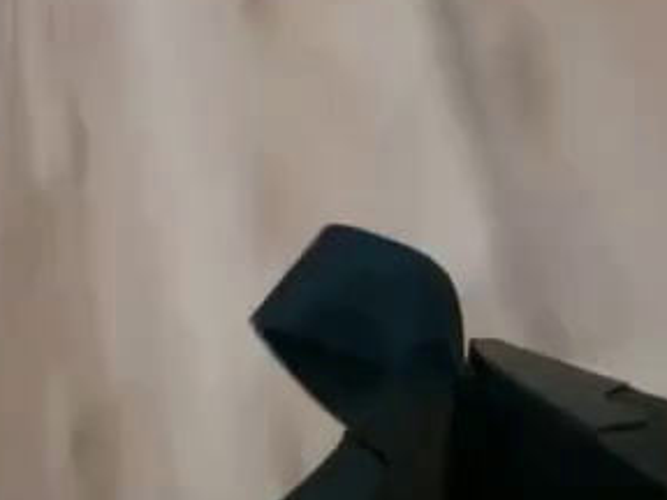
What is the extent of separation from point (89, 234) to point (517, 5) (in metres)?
0.146

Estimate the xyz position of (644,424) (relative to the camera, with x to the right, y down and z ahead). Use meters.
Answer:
(0.026, 0.015, 0.062)

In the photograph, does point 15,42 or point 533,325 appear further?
point 15,42

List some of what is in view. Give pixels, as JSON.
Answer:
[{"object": "black rubber band", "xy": [360, 320]}]

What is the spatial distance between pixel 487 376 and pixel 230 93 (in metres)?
0.167

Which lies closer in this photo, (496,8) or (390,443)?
(390,443)

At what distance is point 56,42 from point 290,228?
4.29 inches

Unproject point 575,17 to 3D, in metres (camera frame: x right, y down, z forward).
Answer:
(0.069, -0.067, 0.210)

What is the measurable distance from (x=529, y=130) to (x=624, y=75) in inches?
1.19

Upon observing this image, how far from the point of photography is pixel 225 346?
8.48 inches

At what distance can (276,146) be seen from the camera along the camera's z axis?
0.739 ft

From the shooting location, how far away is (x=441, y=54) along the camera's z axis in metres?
0.218

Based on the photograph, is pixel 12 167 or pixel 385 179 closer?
pixel 385 179

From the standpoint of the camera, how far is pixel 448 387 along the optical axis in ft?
0.274

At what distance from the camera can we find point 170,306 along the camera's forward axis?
0.223 meters

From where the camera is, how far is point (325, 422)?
20.3 centimetres

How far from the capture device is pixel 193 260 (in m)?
0.224

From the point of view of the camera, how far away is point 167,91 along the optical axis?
0.240m
